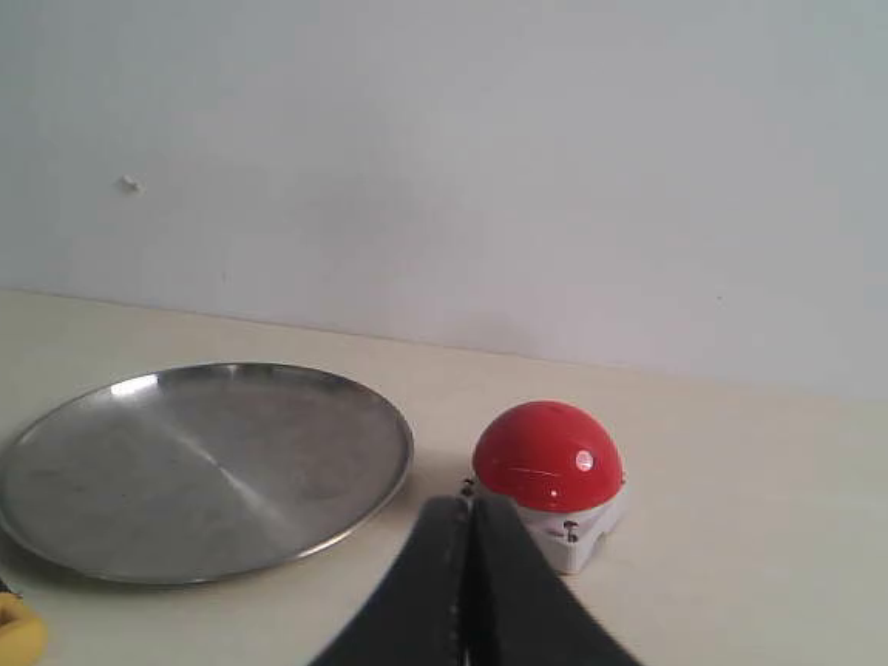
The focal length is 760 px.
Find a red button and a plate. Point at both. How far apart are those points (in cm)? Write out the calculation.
Red button: pixel (549, 458), depth ≈ 43.2 cm
Plate: pixel (68, 526), depth ≈ 44.0 cm
Difference in the image plane ≈ 27.8 cm
Depth difference = 44.0 − 43.2 = 0.8 cm
Distance = √(difference in the image plane² + depth difference²) = √(27.8² + 0.8²) = 27.8 cm
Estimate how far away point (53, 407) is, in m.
0.580
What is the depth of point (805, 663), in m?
0.393
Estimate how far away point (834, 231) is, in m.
0.624
